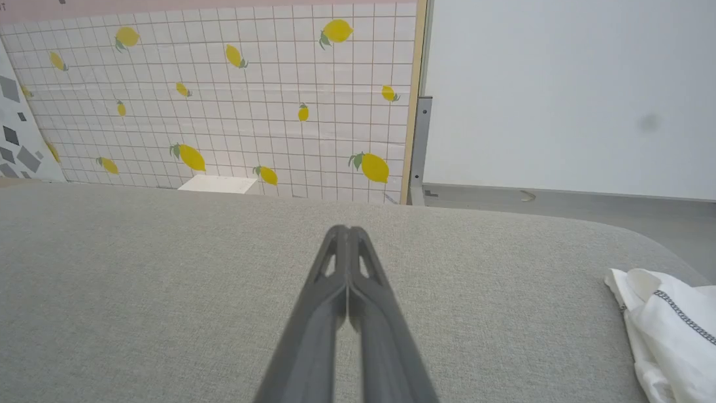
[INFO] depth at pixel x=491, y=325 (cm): 26.8
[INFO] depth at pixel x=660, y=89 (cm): 91.7
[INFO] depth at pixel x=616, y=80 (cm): 92.1
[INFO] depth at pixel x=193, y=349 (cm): 23.8
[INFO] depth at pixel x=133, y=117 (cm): 97.2
